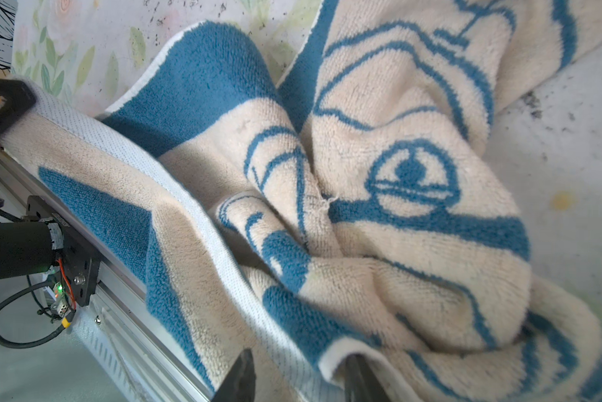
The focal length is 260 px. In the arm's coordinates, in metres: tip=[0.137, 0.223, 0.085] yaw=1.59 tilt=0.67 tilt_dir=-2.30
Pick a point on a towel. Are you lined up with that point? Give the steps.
Towel: pixel (307, 214)
Spot straight below the gripper: (302, 355)
Gap right in the image ≈ -0.011 m
Gap up in the image ≈ 0.050 m
Image right, in the arm's axes = (cos(yaw), sin(yaw)) = (cos(1.59), sin(1.59)) = (-0.019, 1.000)
Image up, in the arm's axes = (-sin(yaw), cos(yaw)) = (-1.000, -0.019)
Move = gap right × image right + gap up × image up = -0.011 × (-0.019, 1.000) + 0.050 × (-1.000, -0.019) = (-0.050, -0.012) m
Target = tip + move = (0.137, 0.223) + (-0.050, -0.012) = (0.087, 0.211) m
Length of the move = √((-0.050)² + (-0.012)²) = 0.051 m
Lined up (within 0.02 m)? 0.051 ≥ 0.02, so no
